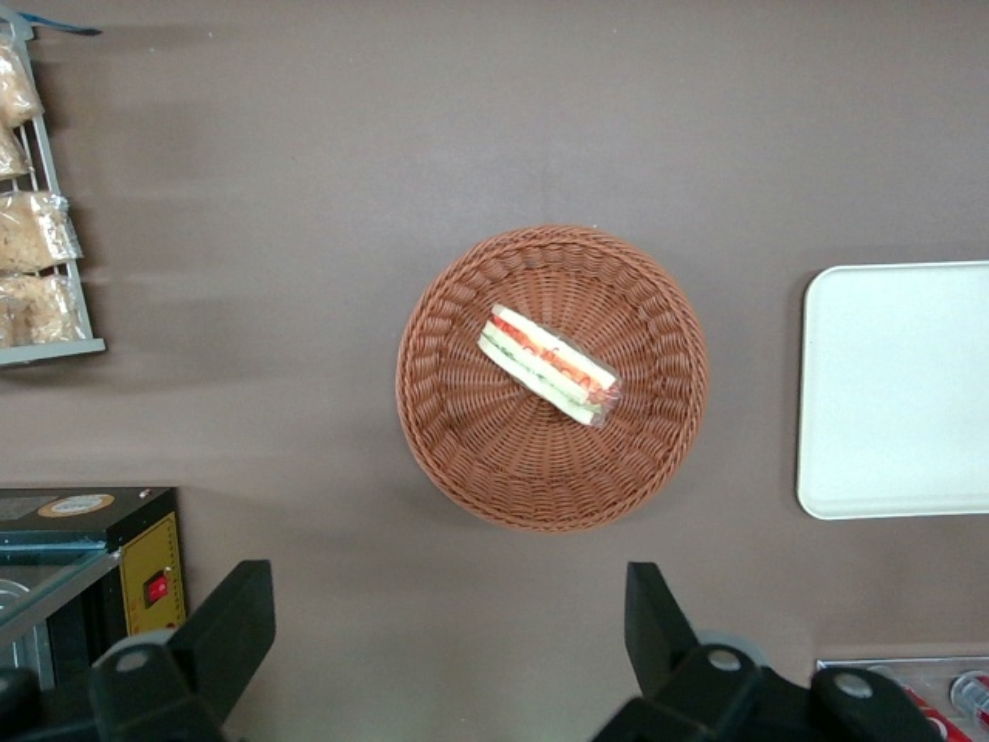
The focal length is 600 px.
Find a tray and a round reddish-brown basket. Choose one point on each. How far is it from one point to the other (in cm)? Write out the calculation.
Tray: at (893, 394), depth ~ 62.0 cm
Round reddish-brown basket: at (496, 447), depth ~ 61.9 cm
Offset across the image ~ 41.7 cm
Depth offset = 62.0 - 61.9 = 0.1 cm
Distance = sqrt(offset across the image**2 + depth offset**2) = sqrt(41.7**2 + 0.1**2) = 41.7 cm
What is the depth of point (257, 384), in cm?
61.8
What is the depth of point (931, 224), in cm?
59.6
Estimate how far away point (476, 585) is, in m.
0.652
